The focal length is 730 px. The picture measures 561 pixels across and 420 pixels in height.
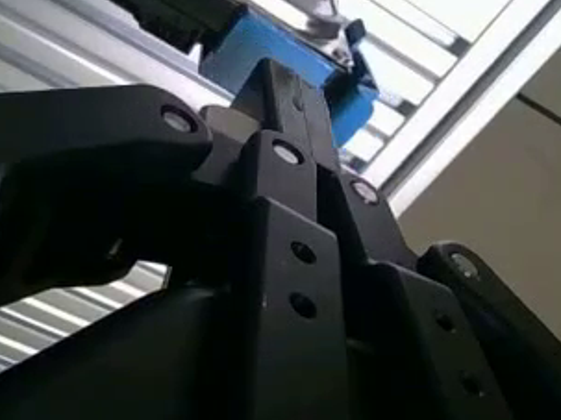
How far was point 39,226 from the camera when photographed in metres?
0.093

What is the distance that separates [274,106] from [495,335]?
5.6 centimetres

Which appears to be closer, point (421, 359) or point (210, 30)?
point (421, 359)

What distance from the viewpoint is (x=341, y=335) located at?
0.274ft

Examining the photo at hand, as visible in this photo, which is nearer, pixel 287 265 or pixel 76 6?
pixel 287 265

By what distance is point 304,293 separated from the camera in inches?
3.40

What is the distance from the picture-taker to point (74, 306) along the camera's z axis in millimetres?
429

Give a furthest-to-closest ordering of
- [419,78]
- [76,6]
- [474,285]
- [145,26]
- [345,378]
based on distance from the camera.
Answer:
[419,78]
[76,6]
[145,26]
[474,285]
[345,378]

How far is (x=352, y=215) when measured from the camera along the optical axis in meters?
0.114

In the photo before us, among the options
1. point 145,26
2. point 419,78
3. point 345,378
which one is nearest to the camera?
point 345,378

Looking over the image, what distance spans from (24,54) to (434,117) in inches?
7.87

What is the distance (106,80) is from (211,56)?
188 millimetres

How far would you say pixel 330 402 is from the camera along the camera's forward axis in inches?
2.89

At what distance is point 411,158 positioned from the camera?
0.383 m

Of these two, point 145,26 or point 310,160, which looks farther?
point 145,26

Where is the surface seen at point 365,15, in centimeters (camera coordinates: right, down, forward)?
(3.9, -8.9, 32.8)

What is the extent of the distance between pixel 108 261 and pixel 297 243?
0.030 meters

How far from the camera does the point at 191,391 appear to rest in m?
0.075

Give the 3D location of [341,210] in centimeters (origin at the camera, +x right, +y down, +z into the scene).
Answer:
(1.0, 0.0, 11.6)

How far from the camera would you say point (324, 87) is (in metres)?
0.177

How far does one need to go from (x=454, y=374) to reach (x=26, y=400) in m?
0.046

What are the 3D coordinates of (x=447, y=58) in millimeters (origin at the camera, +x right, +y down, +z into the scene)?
(79, -72, 344)

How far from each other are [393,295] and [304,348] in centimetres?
2.2
